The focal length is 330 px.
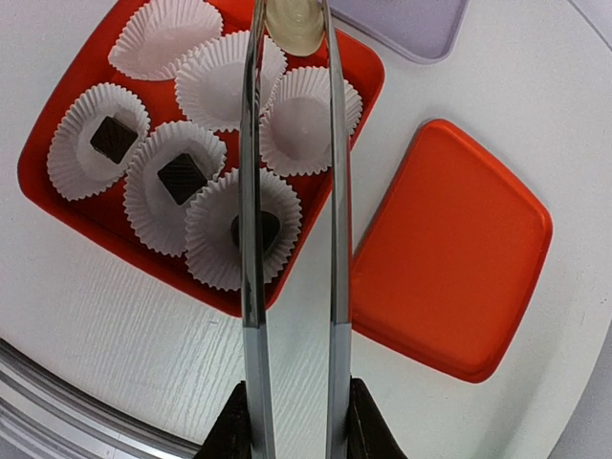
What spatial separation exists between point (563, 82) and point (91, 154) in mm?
506

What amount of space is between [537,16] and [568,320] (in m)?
0.385

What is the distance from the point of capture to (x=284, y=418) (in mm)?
235

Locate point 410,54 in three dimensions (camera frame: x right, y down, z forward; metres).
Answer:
(0.094, -0.148, 0.240)

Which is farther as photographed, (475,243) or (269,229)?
(475,243)

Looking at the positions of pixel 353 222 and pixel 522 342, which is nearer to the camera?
pixel 353 222

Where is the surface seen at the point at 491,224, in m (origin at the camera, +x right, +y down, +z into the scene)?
(0.174, -0.005, 0.264)

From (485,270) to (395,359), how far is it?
114 mm

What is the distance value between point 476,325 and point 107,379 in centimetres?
32.0

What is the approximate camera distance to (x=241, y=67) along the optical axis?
8.71 inches

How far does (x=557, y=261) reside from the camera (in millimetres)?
284

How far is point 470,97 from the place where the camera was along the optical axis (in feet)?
0.857

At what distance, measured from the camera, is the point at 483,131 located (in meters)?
0.263

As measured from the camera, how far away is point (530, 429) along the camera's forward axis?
0.286m

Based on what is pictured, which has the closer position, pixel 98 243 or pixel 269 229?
pixel 98 243

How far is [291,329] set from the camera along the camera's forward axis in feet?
0.773

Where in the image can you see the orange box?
[144,252]

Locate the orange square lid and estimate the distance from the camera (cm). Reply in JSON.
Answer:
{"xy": [449, 258], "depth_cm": 25.6}

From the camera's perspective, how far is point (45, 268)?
0.665ft

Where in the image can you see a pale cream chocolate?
(294, 24)

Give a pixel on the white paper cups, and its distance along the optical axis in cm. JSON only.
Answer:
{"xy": [225, 81], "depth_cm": 22.0}
